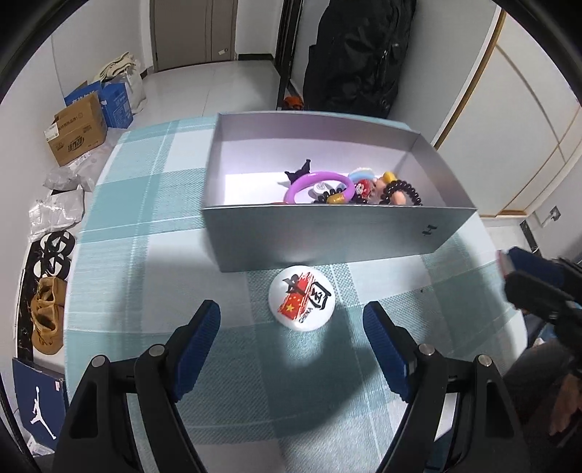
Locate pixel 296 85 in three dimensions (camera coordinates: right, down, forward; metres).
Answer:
(0.035, -0.972, 1.081)

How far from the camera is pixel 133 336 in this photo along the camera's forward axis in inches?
4.30

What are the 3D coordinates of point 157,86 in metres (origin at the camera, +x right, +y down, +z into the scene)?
(-1.071, -1.305, 1.216)

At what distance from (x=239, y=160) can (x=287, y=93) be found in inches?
50.06

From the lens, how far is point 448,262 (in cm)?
17.1

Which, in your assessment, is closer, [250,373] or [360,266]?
[250,373]

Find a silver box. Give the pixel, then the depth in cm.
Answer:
[327,237], 12.3 cm

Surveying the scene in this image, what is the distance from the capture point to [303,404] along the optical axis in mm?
106

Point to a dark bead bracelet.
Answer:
[405,188]

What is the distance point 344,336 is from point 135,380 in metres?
0.117

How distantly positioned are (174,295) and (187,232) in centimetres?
4.9

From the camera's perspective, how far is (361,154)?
187 mm

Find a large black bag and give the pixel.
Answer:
(349, 58)

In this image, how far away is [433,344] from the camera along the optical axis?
131 mm

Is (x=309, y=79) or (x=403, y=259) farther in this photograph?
(x=309, y=79)

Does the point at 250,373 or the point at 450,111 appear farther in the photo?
the point at 450,111

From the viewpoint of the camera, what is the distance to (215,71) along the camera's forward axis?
4.662 feet

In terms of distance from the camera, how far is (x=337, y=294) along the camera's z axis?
5.73 inches

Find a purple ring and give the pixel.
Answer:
(320, 184)

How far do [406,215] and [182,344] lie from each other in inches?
5.00

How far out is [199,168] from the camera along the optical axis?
19.0cm

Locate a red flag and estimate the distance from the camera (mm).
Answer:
[302, 302], 133 mm
